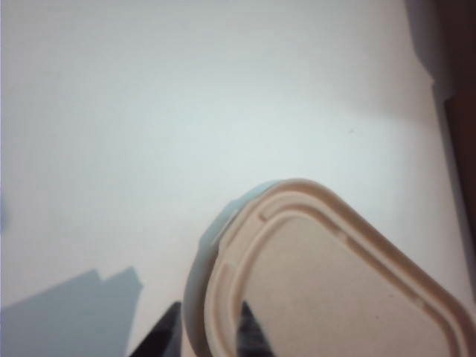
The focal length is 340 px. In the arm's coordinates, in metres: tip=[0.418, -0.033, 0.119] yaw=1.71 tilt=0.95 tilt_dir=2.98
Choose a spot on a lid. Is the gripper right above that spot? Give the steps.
Lid: at (329, 290)
Where the gripper would land: (160, 314)
Error right in the picture ≈ 0.098 m
Error up in the picture ≈ 0.016 m
Picture right, in the arm's axes = (cos(yaw), sin(yaw)) = (cos(1.71), sin(1.71)) = (-0.139, 0.990)
Picture up, in the arm's axes = (-sin(yaw), cos(yaw)) = (-0.990, -0.139)
Move = error right × picture right + error up × picture up = 0.098 × (-0.139, 0.990) + 0.016 × (-0.990, -0.139) = (-0.029, 0.095) m
Goal = tip + move = (0.418, -0.033) + (-0.029, 0.095) = (0.389, 0.062) m
Length of the move = √((-0.029)² + 0.095²) = 0.099 m
Lined up (within 0.02 m)? 0.099 ≥ 0.02, so no
